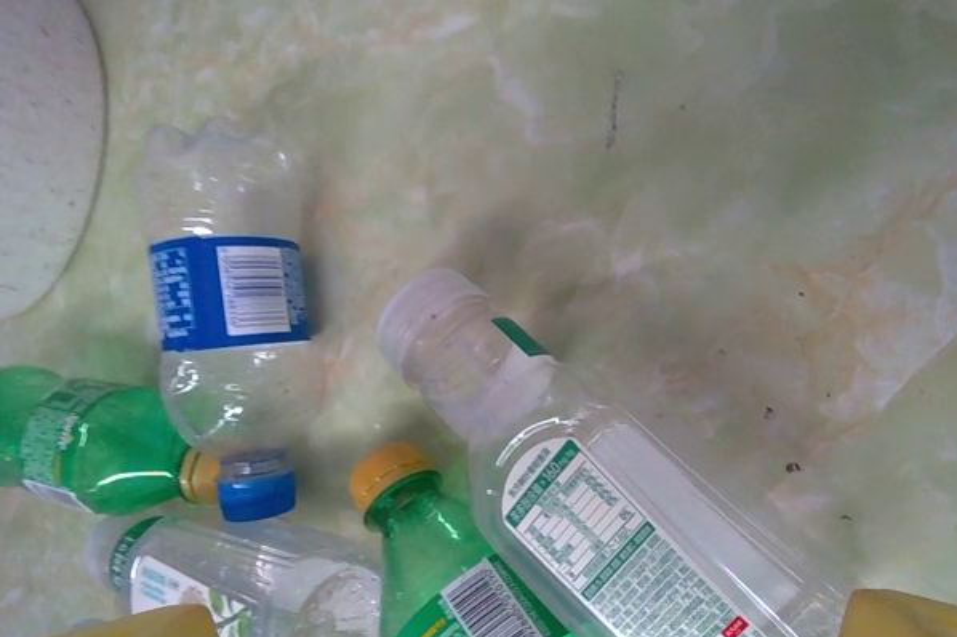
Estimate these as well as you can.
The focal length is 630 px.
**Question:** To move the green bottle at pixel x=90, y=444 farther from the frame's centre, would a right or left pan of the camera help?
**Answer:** Right.

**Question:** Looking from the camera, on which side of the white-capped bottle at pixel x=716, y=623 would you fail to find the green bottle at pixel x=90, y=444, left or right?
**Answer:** Right.

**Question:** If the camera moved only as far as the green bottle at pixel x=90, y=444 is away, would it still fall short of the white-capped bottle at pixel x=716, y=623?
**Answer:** No.

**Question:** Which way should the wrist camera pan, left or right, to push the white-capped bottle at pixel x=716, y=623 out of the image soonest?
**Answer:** Left.

